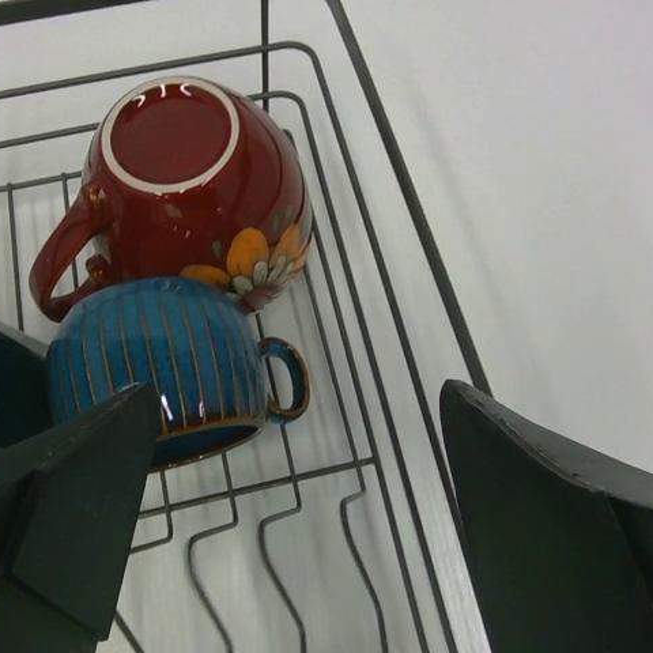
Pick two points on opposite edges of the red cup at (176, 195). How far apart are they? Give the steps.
True size ≈ 9.6 cm
Endpoints: (75, 200), (304, 189)
Size in the image = sqrt((304 - 75)^2 + (200 - 189)^2) = 229 px
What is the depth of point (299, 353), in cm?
29.1
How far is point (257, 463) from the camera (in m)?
0.273
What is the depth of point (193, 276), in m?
0.216
